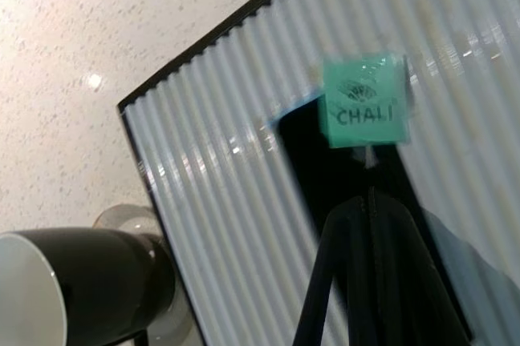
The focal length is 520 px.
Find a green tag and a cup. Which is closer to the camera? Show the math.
Green tag: at (364, 82), depth ≈ 11.8 cm
Cup: at (71, 283), depth ≈ 28.7 cm
Depths: 11.8 < 28.7
Closer to the camera: green tag
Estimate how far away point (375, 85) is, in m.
0.116
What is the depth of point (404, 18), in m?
0.113
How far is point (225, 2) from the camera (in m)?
0.317
